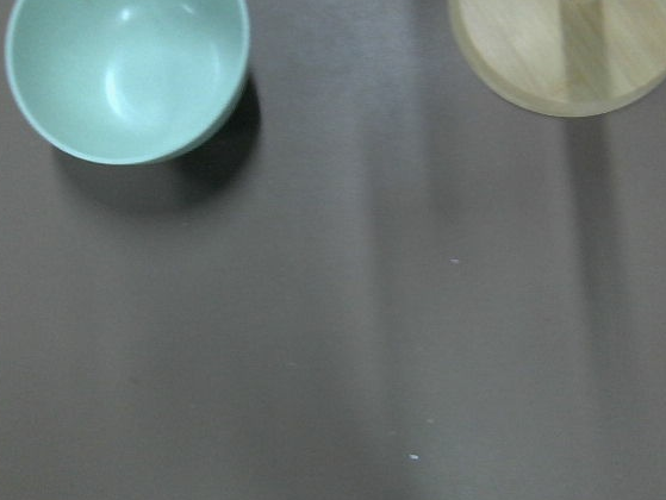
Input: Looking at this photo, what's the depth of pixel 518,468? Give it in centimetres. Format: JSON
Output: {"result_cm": 32.5}
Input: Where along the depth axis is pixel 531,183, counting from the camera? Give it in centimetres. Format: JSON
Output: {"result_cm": 33.1}
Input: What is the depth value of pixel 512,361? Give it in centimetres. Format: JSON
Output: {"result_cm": 32.8}
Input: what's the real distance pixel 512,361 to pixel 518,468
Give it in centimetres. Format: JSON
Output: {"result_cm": 6.3}
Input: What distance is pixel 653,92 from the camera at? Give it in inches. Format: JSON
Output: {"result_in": 12.9}
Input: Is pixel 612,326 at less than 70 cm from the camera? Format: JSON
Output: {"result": true}
